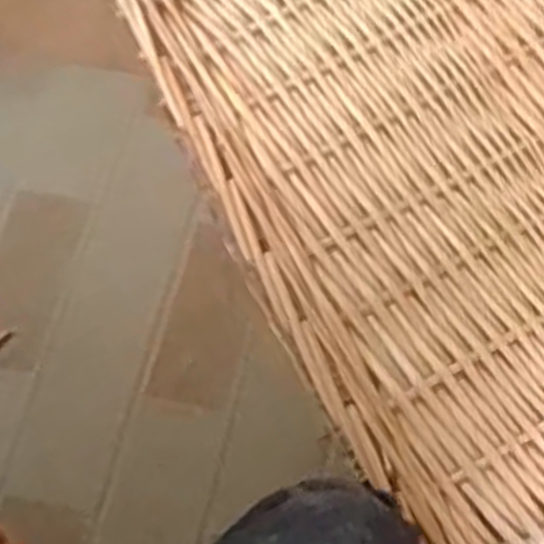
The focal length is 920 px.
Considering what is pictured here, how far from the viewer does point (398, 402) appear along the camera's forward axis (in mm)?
548

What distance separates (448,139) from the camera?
2.044 feet

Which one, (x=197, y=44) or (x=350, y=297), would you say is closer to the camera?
(x=350, y=297)

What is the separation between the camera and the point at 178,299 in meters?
0.961

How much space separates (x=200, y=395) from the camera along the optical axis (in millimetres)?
914

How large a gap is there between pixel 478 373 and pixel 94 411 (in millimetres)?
479

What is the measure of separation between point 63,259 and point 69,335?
8.9cm

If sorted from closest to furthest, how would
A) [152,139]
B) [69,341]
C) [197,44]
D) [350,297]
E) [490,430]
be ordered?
[490,430], [350,297], [197,44], [69,341], [152,139]

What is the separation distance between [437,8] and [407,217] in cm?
16.8

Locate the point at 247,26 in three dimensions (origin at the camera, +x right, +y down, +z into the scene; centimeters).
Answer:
(-1.5, -17.6, 69.3)

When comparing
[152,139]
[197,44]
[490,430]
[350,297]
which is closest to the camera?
[490,430]

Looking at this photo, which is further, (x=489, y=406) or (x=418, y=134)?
(x=418, y=134)

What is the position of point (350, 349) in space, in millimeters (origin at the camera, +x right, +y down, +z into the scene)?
(50, 49, 572)

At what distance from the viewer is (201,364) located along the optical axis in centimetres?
92.7

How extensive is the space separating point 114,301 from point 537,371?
53.5 cm

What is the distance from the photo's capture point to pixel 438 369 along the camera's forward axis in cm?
55.3

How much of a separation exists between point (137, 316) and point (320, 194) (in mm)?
389

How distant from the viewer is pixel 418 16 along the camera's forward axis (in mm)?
668

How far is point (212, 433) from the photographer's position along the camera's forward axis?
0.893m

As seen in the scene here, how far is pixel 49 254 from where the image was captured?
39.69 inches

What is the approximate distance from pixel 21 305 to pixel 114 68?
0.303 meters

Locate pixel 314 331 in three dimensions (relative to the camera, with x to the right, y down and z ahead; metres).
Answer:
(0.027, 0.038, 0.584)
